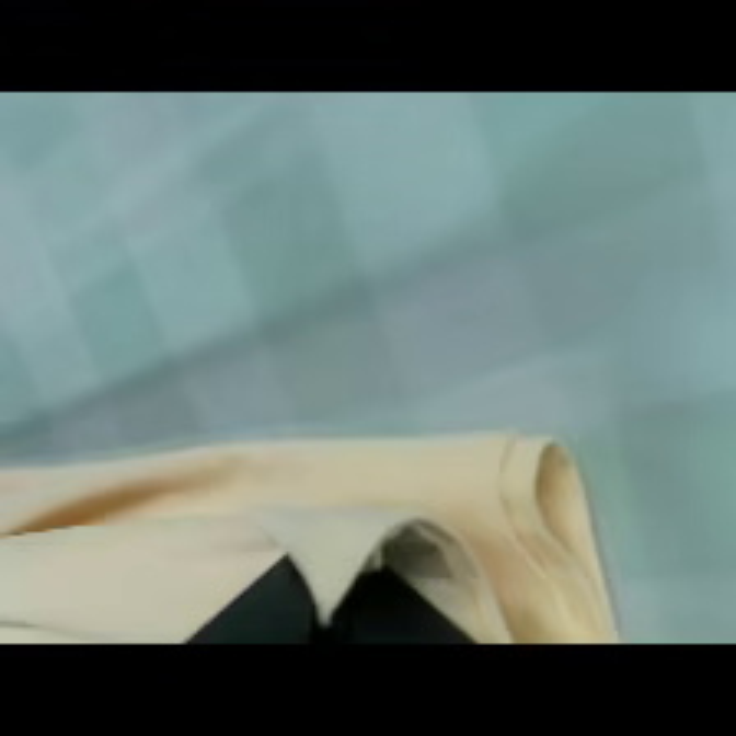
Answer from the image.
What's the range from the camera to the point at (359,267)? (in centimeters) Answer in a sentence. The range from the camera to the point at (359,267) is 20.6 cm.
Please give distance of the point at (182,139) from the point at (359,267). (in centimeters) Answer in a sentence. distance from the point at (182,139) to the point at (359,267) is roughly 7.0 cm
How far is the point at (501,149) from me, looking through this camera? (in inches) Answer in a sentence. From where the picture was taken, the point at (501,149) is about 6.8 in away.
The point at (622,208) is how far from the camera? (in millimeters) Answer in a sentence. The camera sees the point at (622,208) at a depth of 164 mm.
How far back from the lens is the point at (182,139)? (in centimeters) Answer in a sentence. The point at (182,139) sits 22.5 cm from the camera.
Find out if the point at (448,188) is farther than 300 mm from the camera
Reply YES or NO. NO
